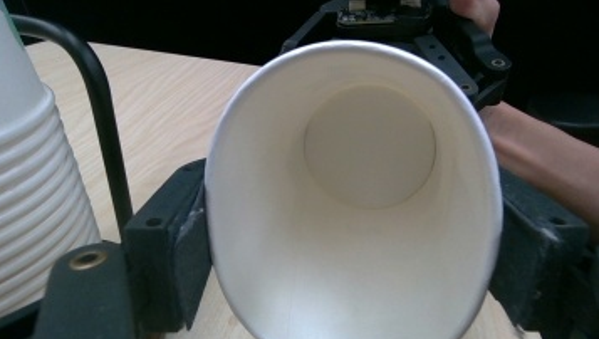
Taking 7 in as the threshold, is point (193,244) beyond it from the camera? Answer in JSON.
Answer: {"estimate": false}
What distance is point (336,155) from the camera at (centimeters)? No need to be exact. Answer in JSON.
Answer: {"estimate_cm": 13}
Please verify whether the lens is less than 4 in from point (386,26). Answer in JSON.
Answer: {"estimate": false}
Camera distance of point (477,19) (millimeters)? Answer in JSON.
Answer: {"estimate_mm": 171}
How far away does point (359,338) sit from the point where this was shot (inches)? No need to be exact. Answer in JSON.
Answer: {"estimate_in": 3}
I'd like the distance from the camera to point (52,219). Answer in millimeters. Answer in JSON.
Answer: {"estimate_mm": 114}
